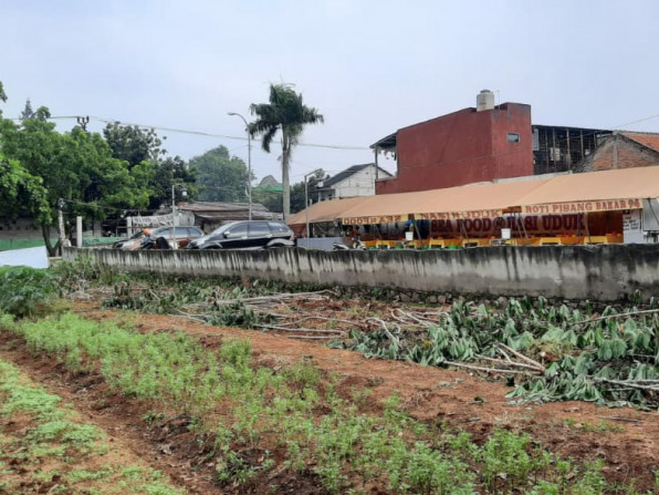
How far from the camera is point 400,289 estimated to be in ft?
40.0

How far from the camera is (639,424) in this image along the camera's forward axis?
4.52 metres

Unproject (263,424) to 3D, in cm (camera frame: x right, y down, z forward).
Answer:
(-52, 139, 483)

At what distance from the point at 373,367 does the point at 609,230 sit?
17.4 m

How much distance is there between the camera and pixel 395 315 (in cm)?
1003

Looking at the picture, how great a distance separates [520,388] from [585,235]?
17.6m

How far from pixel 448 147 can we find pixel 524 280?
22.9 metres

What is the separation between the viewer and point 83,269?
19.3 m

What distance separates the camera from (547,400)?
17.3ft

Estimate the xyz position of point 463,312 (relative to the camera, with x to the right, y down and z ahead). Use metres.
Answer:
(1.85, 0.90, 8.51)

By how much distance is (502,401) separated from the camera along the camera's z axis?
5.31m

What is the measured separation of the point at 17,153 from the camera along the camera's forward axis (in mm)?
31819

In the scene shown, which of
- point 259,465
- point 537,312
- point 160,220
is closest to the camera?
point 259,465

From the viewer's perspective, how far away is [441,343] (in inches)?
287

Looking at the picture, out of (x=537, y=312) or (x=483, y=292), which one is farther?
(x=483, y=292)

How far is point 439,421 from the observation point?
4.77 metres

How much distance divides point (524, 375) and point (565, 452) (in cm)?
214

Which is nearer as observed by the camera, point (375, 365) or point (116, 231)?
point (375, 365)

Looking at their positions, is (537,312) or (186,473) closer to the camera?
(186,473)

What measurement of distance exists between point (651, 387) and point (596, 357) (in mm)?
965

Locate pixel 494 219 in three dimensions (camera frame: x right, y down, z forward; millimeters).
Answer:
(6559, -1098, 24520)

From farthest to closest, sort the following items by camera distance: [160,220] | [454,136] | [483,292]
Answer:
[160,220] > [454,136] > [483,292]

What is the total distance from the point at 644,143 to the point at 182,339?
974 inches
